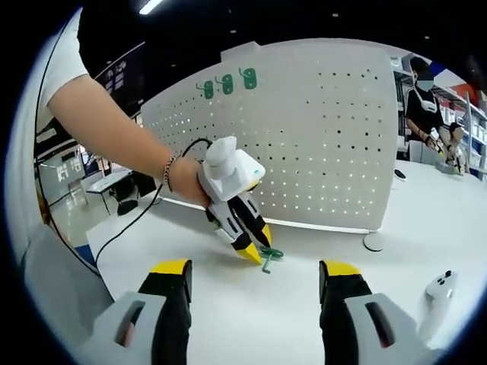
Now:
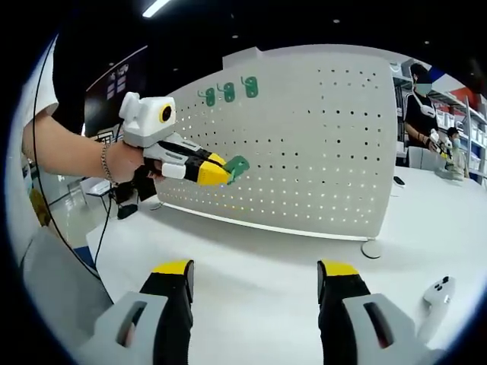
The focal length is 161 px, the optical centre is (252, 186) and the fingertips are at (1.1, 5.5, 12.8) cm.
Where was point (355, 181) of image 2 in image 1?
[356, 172]
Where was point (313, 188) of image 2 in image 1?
[314, 180]
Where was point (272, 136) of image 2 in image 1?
[272, 127]
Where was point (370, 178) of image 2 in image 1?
[371, 169]
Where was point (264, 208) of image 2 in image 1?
[264, 200]
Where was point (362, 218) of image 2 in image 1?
[363, 210]
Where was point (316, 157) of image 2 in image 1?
[317, 148]
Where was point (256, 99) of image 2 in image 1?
[254, 91]
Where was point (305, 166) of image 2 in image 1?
[305, 157]
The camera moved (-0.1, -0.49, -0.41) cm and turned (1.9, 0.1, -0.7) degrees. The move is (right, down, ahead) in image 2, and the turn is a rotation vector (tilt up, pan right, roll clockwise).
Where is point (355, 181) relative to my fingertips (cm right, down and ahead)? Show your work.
Match in image 1: (356, 172)
Lens distortion: too large to triangulate
Depth by eye ≈ 25.2 cm
Right of the camera ≈ 18.9 cm
Down from the camera ≈ -1.0 cm
Offset = (right, down, depth) - fingertips = (18.9, -1.0, 25.2) - (1.1, 5.5, 12.8) = (17.8, -6.5, 12.4) cm
Would closing now pinch that exact spot? no
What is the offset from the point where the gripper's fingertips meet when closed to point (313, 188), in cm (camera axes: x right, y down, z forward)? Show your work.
Match in image 1: (314, 180)
Lens distortion: small
Without the rotation = (314, 180) rotated by (-1.9, -0.1, 0.7) degrees = (314, 186)
Disparity in y = 186 - 188 = -2 px, too small to triangulate
Depth by eye ≈ 29.4 cm
Right of the camera ≈ 11.8 cm
Down from the camera ≈ 0.4 cm
Offset = (right, down, depth) - fingertips = (11.8, 0.4, 29.4) - (1.1, 5.5, 12.8) = (10.7, -5.1, 16.6) cm
Would closing now pinch that exact spot? no
